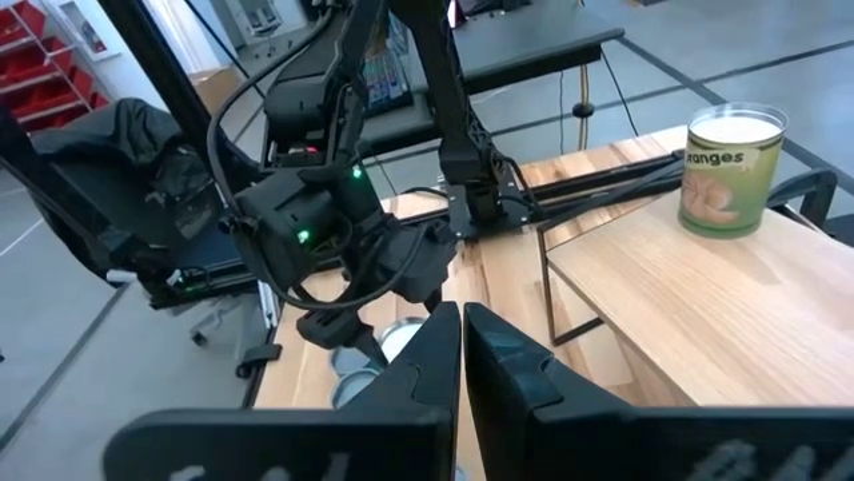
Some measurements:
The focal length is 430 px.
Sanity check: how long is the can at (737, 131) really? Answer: ~11.6 cm
